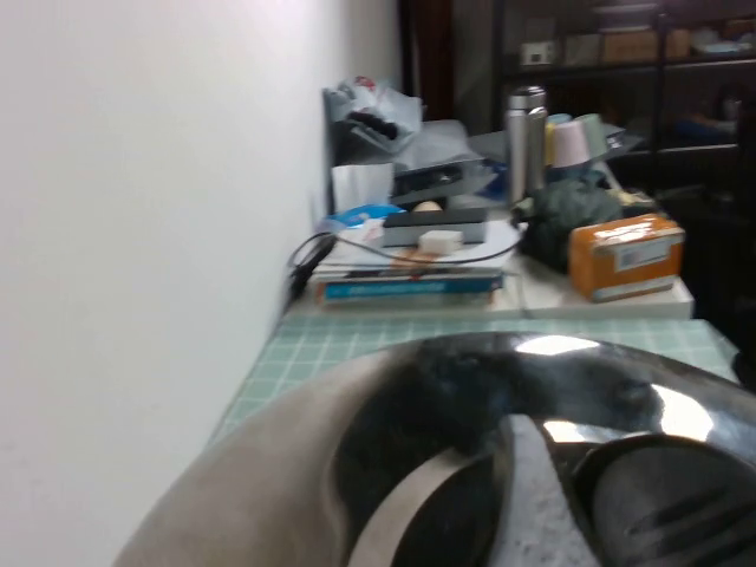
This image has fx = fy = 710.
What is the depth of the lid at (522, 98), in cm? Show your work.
Physical size ≈ 9.0 cm
Edge pixels: (509, 98), (545, 98)
Size in the image = 545 − 509 = 36 px
Depth = focal length × physical size / size in the image = 710 × 9.0 / 36 = 177.5 cm
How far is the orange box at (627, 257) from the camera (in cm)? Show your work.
Physical size ≈ 12.2 cm
Edge pixels: (620, 220), (635, 294)
Size in the image = √((635 − 620)² + (294 − 220)²) = 76 px
Depth = focal length × physical size / size in the image = 710 × 12.2 / 76 = 114.0 cm
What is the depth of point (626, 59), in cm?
347.9
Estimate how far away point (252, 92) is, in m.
1.048
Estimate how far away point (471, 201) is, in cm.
179.6
